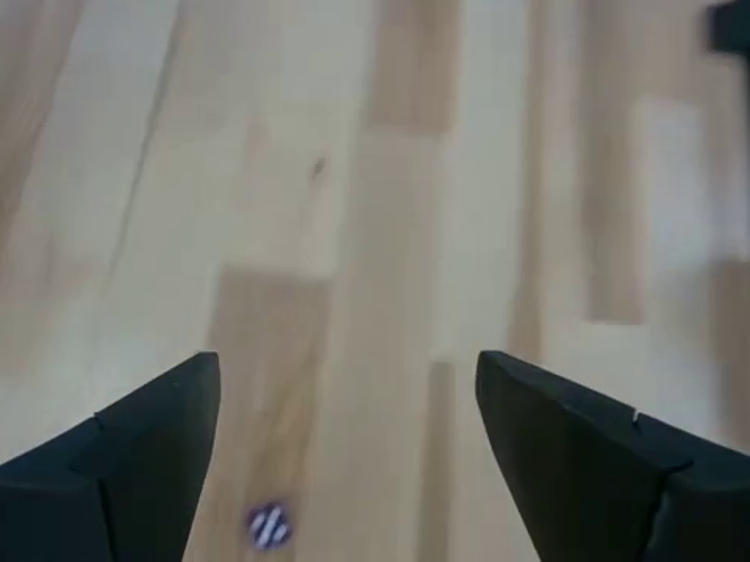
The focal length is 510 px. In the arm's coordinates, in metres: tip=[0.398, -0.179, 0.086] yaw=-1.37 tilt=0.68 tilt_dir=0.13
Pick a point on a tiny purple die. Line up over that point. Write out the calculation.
Tiny purple die: pixel (269, 528)
Going straight down, the gripper lands at: (325, 412)
Offset right in the picture ≈ -0.021 m
Offset up in the picture ≈ -0.041 m
Picture right, in the arm's axes = (cos(yaw), sin(yaw)) = (cos(-1.37), sin(-1.37)) = (0.199, -0.980)
Picture up, in the arm's axes = (-sin(yaw), cos(yaw)) = (0.980, 0.199)
Move = offset right * picture right + offset up * picture up = -0.021 * (0.199, -0.980) + (-0.041) * (0.980, 0.199) = (-0.044, 0.012) m
Target = tip + move = (0.398, -0.179) + (-0.044, 0.012) = (0.354, -0.167) m
Distance to move = sqrt((-0.044)^2 + 0.012^2) = 0.046 m
Already lined up (within 0.02 m)? 0.046 >= 0.02, so no
